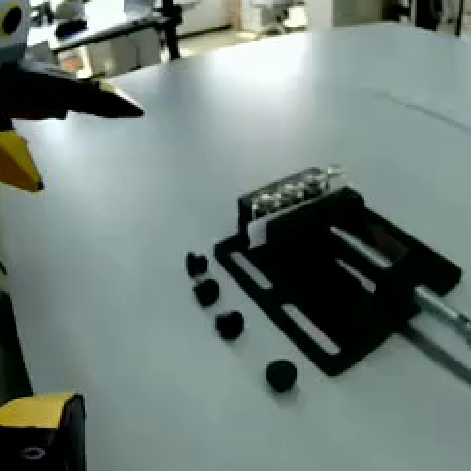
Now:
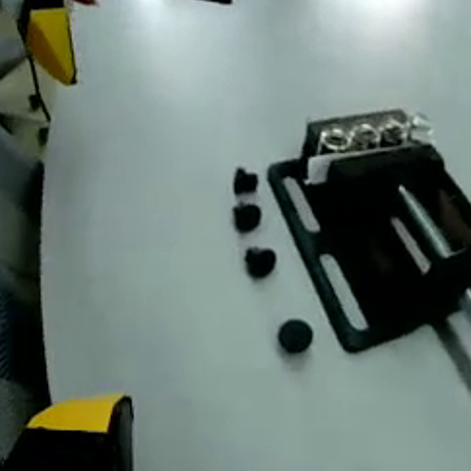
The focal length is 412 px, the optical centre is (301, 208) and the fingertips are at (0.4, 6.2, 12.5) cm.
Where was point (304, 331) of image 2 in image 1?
[287, 368]
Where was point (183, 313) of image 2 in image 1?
[173, 385]
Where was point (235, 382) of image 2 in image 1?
[238, 430]
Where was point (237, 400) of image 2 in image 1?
[245, 444]
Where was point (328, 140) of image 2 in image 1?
[259, 206]
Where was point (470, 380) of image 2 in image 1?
[447, 364]
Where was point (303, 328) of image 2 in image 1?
[286, 366]
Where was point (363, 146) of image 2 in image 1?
[290, 203]
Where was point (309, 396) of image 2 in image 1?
[303, 422]
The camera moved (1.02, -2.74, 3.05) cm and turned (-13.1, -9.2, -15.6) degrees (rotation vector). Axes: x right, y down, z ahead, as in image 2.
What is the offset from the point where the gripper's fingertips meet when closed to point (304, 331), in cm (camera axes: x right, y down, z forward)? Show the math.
Match in image 1: (287, 368)
Lens distortion: small
With the camera's turn undone = (287, 368) rotated by (13.1, 9.2, 15.6) degrees = (324, 267)
Disparity in y = 267 - 331 = -64 px
Pixels from centre = 267 - 208 = 59 px
Depth = (focal length × move down - pixels from centre × move ahead) / disparity = (412 × (-2.74) - 59 × 3.05) / (-64) = (-1128.88 - 179.95) / (-64) = -1308.83 / (-64) = 20.5 cm
Right of the camera ≈ 0.1 cm
Down from the camera ≈ 6.3 cm
Offset = (right, down, depth) - fingertips = (0.1, 6.3, 20.5) - (0.4, 6.2, 12.5) = (-0.3, 0.1, 8.0) cm
Between the fingers? no
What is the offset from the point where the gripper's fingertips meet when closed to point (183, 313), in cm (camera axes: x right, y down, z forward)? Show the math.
Match in image 1: (173, 385)
Lens distortion: too large to triangulate
Depth ≈ 22.8 cm
Right of the camera ≈ -6.9 cm
Down from the camera ≈ 6.1 cm
Offset = (right, down, depth) - fingertips = (-6.9, 6.1, 22.8) - (0.4, 6.2, 12.5) = (-7.3, -0.1, 10.3) cm
Between the fingers? no
